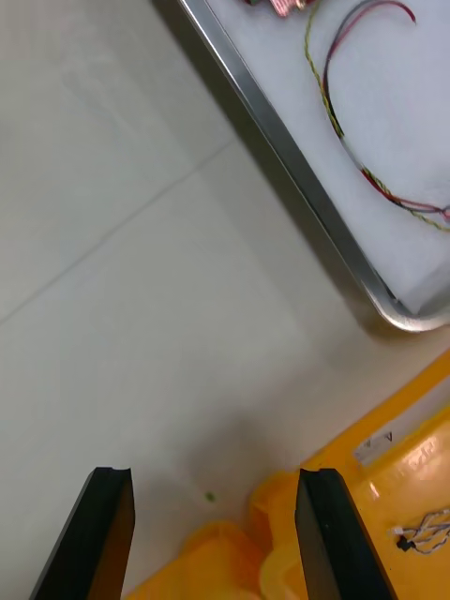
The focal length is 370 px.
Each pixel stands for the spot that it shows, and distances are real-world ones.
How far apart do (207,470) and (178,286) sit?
0.445 feet

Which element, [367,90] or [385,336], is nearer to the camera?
[367,90]

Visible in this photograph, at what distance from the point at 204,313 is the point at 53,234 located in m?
0.107

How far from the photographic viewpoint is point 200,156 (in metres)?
0.235

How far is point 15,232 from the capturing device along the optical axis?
227 millimetres

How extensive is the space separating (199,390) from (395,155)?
207 millimetres

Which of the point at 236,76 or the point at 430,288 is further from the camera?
the point at 430,288

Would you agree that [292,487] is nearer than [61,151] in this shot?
No

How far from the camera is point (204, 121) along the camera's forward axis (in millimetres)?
231

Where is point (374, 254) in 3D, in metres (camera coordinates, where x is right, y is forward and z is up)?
(0.110, 0.257, 0.031)

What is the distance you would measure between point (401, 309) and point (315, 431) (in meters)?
0.109

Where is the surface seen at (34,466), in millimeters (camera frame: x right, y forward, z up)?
(-124, 249, -113)

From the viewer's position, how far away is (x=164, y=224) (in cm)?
23.7

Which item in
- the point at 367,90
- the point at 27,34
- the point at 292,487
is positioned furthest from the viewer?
the point at 292,487

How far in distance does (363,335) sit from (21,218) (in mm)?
243

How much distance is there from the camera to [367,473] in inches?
10.98

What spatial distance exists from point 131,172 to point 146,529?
0.251 meters

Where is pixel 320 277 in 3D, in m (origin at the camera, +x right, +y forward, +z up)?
(0.072, 0.257, 0.015)

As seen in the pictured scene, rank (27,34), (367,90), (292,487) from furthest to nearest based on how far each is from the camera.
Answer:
1. (292,487)
2. (367,90)
3. (27,34)

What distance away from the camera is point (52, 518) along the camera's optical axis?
25.5 centimetres

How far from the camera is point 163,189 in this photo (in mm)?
235

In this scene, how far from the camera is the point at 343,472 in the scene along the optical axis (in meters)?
0.281

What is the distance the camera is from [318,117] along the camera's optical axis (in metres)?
0.238
